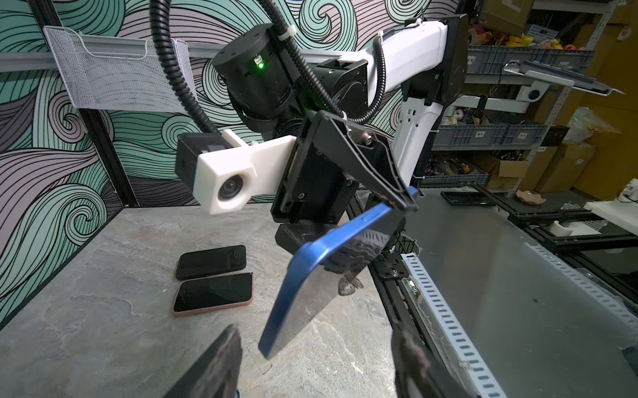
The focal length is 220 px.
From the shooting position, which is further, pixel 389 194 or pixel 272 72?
pixel 272 72

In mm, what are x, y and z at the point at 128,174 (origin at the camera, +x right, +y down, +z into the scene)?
(-606, -93, 727)

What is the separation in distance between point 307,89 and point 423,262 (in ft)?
1.622

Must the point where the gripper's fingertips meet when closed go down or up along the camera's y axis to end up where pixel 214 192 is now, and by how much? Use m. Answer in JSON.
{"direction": "up", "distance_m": 0.058}

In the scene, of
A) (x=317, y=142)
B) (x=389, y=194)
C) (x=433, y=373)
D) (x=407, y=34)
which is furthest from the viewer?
(x=407, y=34)

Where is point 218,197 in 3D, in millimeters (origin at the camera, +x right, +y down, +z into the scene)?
(-61, -4, 142)

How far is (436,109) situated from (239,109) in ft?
1.143

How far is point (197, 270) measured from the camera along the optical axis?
1.653 ft

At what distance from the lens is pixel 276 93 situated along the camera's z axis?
211 millimetres

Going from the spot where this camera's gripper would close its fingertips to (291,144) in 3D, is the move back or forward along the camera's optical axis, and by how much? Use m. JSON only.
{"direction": "forward", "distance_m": 0.087}

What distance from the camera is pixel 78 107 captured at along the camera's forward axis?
532mm

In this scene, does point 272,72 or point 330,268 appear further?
point 272,72

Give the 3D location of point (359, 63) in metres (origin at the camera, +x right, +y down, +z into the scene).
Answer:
(0.051, -0.151, 0.255)

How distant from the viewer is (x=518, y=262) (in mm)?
559

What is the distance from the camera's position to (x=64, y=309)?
0.432 m

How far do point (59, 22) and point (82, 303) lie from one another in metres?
0.605

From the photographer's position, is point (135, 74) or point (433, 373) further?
point (135, 74)

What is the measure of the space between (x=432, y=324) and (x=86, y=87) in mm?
896

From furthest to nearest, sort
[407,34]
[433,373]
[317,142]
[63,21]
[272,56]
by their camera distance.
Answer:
1. [63,21]
2. [407,34]
3. [272,56]
4. [317,142]
5. [433,373]

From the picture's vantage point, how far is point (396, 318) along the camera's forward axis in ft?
1.429

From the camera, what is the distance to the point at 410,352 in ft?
0.245

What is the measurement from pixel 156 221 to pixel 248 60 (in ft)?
2.123

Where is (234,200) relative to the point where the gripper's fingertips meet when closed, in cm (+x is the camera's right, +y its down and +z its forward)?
(-5.4, -5.4, 6.0)

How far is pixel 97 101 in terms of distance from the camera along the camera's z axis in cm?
53.7

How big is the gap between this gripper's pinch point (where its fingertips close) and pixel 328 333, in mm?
359

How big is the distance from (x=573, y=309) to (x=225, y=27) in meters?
0.988

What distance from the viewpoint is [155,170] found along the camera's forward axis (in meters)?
0.735
